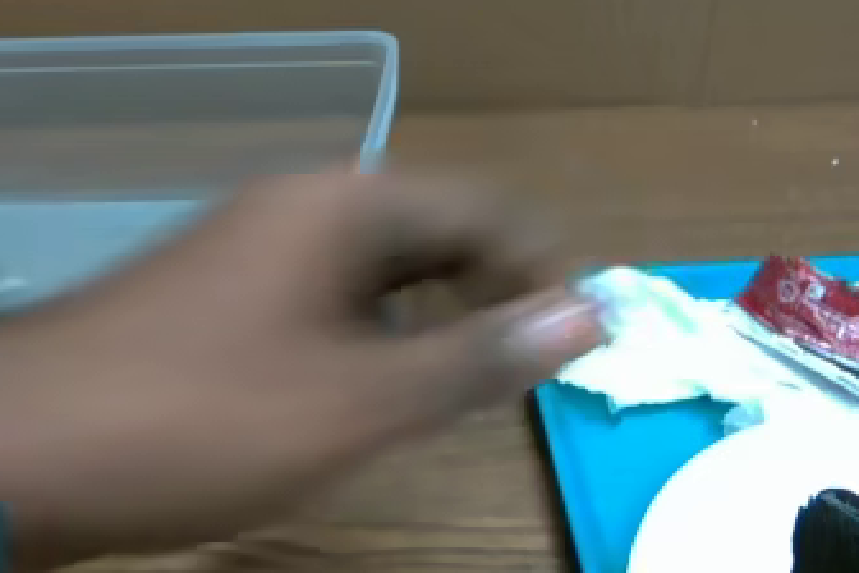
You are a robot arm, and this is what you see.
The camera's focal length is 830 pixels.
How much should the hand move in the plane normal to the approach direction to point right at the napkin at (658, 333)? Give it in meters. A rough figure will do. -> 0.11 m to the right / 0.12 m down.
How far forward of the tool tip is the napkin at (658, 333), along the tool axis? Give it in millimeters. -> 221 mm.
